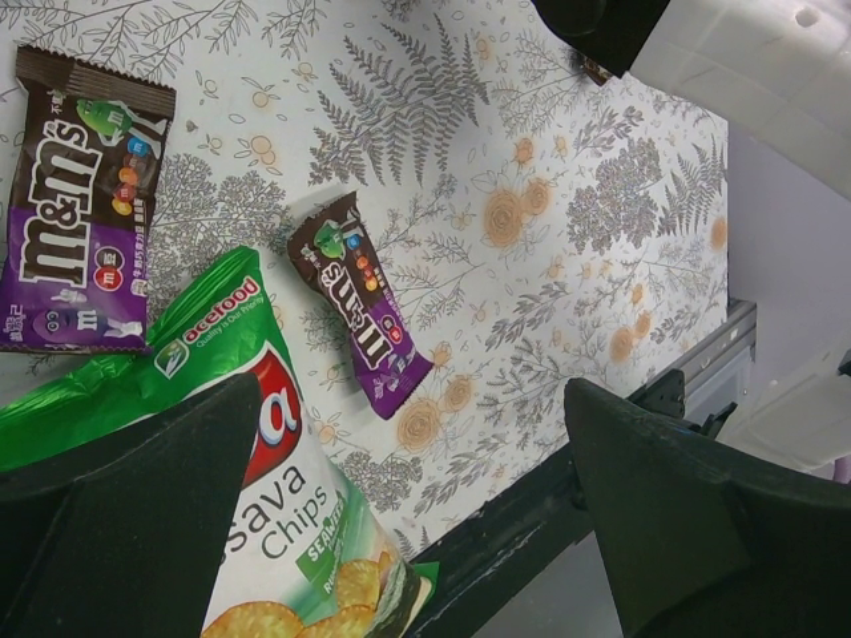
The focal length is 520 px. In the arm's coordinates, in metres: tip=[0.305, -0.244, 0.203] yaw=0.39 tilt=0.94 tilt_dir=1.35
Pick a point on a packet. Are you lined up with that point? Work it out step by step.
Packet: pixel (333, 253)
Going straight down, the gripper lands at: (248, 327)
Error right in the picture: about 0.063 m
Error up in the picture: about 0.033 m
Picture right, in the arm's axes = (cos(yaw), sin(yaw)) = (cos(0.39), sin(0.39)) = (0.925, 0.380)
Picture up, in the arm's axes = (-sin(yaw), cos(yaw)) = (-0.380, 0.925)
Move = error right * picture right + error up * picture up = 0.063 * (0.925, 0.380) + 0.033 * (-0.380, 0.925) = (0.046, 0.054) m
Target = tip + move = (0.305, -0.244) + (0.046, 0.054) = (0.351, -0.190) m
Length of the move = sqrt(0.046^2 + 0.054^2) = 0.071 m
Lined up (within 0.02 m)? 0.071 >= 0.02, so no
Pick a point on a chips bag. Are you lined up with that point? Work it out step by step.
Chips bag: pixel (311, 568)
Going straight down, the gripper lands at: (248, 327)
Error right in the picture: about 0.015 m
Error up in the picture: about -0.118 m
Picture right, in the arm's axes = (cos(yaw), sin(yaw)) = (cos(0.39), sin(0.39)) = (0.925, 0.380)
Picture up, in the arm's axes = (-sin(yaw), cos(yaw)) = (-0.380, 0.925)
Move = error right * picture right + error up * picture up = 0.015 * (0.925, 0.380) + (-0.118) * (-0.380, 0.925) = (0.059, -0.103) m
Target = tip + move = (0.305, -0.244) + (0.059, -0.103) = (0.364, -0.347) m
Length of the move = sqrt(0.059^2 + (-0.103)^2) = 0.119 m
Lined up (within 0.02 m)? 0.119 >= 0.02, so no
